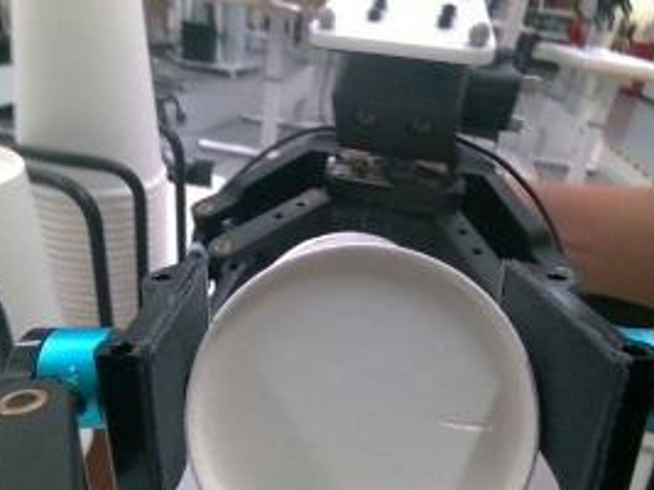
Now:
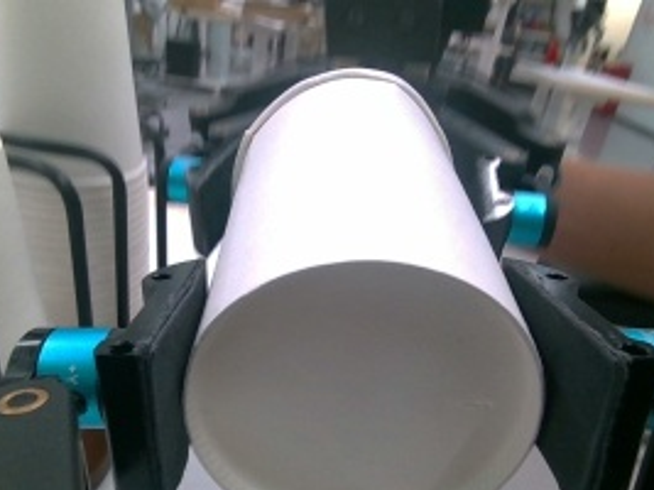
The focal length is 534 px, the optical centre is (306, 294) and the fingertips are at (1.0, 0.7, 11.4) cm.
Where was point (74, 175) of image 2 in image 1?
[94, 186]
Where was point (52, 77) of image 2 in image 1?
[71, 85]
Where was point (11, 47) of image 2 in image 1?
[31, 55]
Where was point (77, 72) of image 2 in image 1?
[95, 82]
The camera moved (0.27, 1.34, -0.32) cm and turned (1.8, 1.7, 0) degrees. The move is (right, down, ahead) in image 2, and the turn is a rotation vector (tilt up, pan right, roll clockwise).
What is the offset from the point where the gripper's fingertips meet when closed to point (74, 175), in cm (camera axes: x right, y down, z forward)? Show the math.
Match in image 1: (94, 186)
Lens distortion: small
Without the rotation = (94, 186) rotated by (-1.8, -1.7, 0) degrees = (77, 202)
Parallax in y = 202 - 175 = 27 px
Pixels from centre = 202 - 294 = -92 px
Depth = (focal length * move down - pixels from centre * move ahead) / parallax = (534 * 1.34 - (-92) * (-0.32)) / 27 = (715.56 - 29.44) / 27 = 686.12 / 27 = 25.4 cm
Right of the camera = (x - centre x) * depth / focal length = (74 - 306) * 25.4 / 534 = -11.0 cm
Down from the camera = (y - centre y) * depth / focal length = (175 - 294) * 25.4 / 534 = -5.7 cm
Offset = (right, down, depth) - fingertips = (-11.0, -5.7, 25.4) - (1.0, 0.7, 11.4) = (-12.0, -6.4, 14.0) cm
If I closed now, would that point be between the fingertips? no
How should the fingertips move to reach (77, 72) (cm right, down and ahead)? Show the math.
Match in image 1: (95, 82)
Lens distortion: small
Without the rotation = (95, 82) rotated by (-1.8, -1.7, 0) degrees = (79, 99)
Parallax in y = 99 - 72 = 27 px
Pixels from centre = 99 - 294 = -195 px
Depth = (focal length * move down - pixels from centre * move ahead) / parallax = (534 * 1.34 - (-195) * (-0.32)) / 27 = (715.56 - 62.4) / 27 = 653.16 / 27 = 24.2 cm
Right of the camera ~ -10.5 cm
Down from the camera ~ -10.2 cm
Offset = (right, down, depth) - fingertips = (-10.5, -10.2, 24.2) - (1.0, 0.7, 11.4) = (-11.5, -10.9, 12.8) cm
If I closed now, would that point be between the fingertips? no
